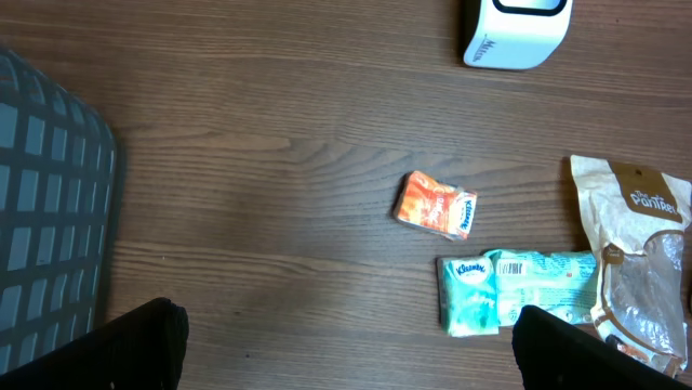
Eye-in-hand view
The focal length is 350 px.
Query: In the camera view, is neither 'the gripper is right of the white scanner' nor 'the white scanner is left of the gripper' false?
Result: no
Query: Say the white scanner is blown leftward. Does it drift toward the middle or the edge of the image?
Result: the middle
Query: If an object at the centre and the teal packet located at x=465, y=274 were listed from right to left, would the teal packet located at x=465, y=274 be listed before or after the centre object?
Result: before
